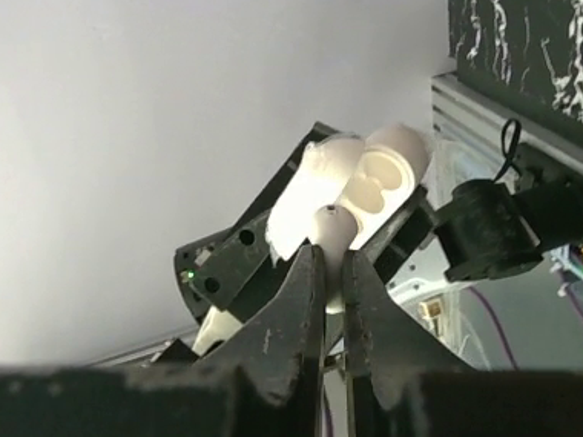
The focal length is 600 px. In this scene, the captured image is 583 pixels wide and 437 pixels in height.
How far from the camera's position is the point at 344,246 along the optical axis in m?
0.147

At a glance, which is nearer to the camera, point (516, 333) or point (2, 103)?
point (2, 103)

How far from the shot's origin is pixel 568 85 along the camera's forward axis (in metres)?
0.538

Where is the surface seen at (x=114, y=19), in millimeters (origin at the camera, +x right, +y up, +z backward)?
(-198, 224, -675)

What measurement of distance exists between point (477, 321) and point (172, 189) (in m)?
0.484

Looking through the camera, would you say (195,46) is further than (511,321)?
No

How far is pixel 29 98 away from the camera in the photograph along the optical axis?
0.697 metres

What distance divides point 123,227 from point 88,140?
12.9cm

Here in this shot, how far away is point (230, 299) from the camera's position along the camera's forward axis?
11.42 inches

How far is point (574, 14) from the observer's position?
0.499 metres

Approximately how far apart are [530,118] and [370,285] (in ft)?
1.882

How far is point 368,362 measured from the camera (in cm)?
7.4

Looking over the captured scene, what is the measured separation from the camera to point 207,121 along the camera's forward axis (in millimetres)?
764

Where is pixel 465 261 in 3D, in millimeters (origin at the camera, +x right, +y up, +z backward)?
(152, -38, -519)

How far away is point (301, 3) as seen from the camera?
2.348 feet

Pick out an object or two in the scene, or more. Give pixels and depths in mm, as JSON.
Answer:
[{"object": "open case", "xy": [370, 177], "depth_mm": 203}]

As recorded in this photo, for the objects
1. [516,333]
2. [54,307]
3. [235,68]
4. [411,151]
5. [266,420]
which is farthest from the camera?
[54,307]

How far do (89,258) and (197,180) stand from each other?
0.576ft
